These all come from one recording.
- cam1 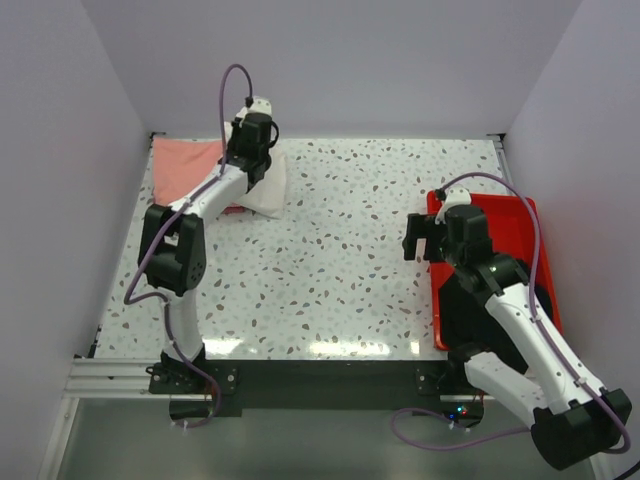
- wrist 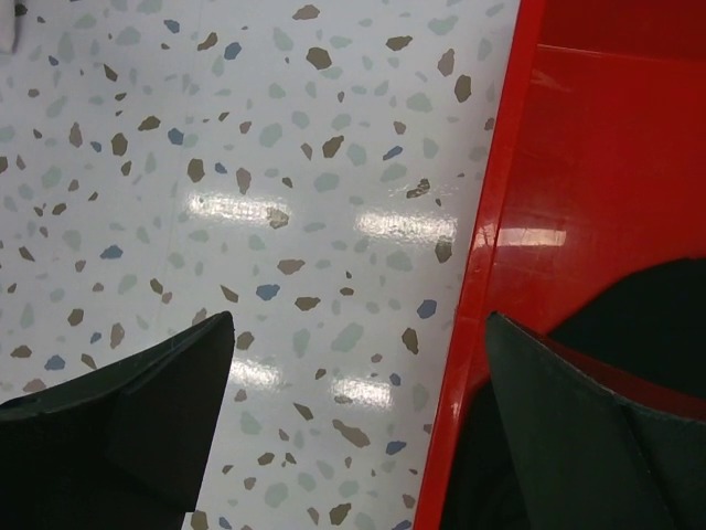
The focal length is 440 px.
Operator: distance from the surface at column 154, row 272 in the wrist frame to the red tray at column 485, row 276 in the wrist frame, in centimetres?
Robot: 25.5 cm
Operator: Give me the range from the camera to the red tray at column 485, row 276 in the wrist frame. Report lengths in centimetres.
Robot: 24.0 cm
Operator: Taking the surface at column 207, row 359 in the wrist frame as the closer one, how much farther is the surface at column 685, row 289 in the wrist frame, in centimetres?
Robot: 15.6 cm
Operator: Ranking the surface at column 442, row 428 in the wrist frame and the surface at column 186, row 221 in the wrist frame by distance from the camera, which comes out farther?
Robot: The surface at column 186, row 221 in the wrist frame
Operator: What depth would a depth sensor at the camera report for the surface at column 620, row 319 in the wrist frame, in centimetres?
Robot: 28.9 cm
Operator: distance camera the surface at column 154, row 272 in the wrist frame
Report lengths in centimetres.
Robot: 34.4 cm
